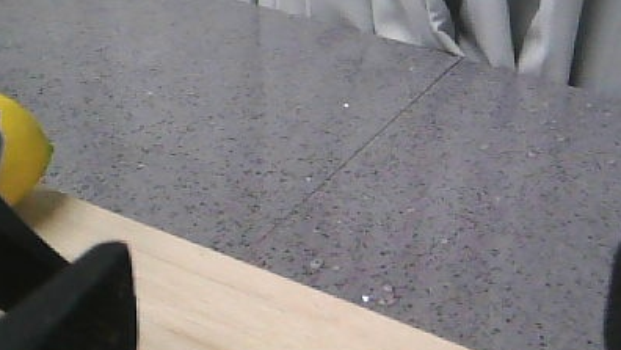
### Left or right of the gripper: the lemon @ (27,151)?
left

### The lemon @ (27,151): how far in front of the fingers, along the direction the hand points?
20.7 centimeters

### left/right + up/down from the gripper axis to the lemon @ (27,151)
left 15.1 centimeters, down 7.5 centimeters

